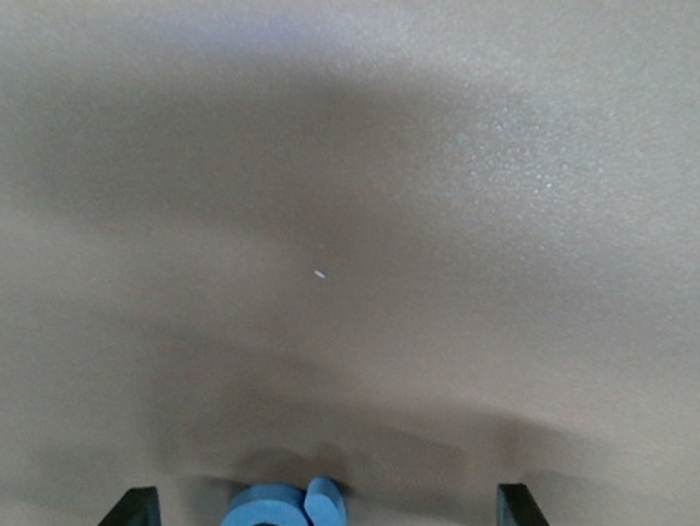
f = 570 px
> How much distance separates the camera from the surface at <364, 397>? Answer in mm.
Looks like 146 millimetres.
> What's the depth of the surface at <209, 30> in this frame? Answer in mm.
128 millimetres from the camera.
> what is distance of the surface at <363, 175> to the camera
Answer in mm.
Roughly 134 millimetres.
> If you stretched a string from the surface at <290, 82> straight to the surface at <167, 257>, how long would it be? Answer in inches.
Around 2.0 inches.
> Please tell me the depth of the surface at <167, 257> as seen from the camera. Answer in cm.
14.0 centimetres, roughly.
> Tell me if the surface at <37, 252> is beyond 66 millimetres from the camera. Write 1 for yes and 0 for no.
1
